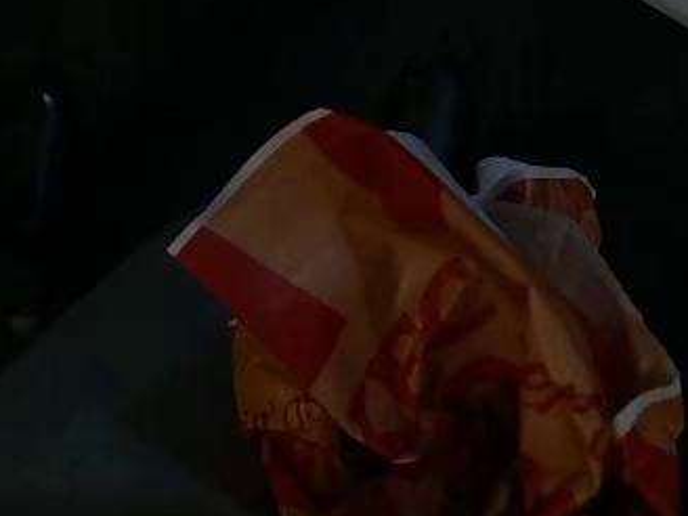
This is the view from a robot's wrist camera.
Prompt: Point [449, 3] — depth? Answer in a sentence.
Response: I'd say 57 cm.

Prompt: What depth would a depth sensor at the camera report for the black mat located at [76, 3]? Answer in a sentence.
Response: That's 61 cm.

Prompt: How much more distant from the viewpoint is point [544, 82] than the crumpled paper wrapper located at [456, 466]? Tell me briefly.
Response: Around 50 cm, I think.

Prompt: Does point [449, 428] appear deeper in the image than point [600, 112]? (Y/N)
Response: N

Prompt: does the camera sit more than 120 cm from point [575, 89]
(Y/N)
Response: N

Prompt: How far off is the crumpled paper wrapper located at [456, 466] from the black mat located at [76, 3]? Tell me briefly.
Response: Approximately 61 cm.

